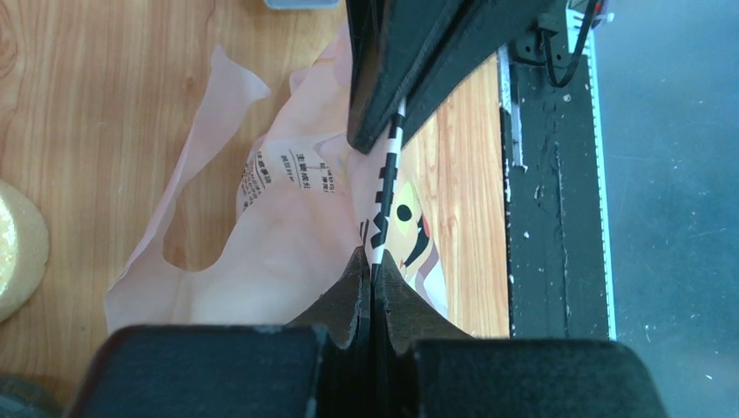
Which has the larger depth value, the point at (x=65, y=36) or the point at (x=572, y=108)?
the point at (x=572, y=108)
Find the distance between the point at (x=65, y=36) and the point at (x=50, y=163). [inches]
approx. 3.1 inches
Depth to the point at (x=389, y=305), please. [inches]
approx. 3.6 inches
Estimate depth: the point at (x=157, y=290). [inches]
approx. 8.8 inches
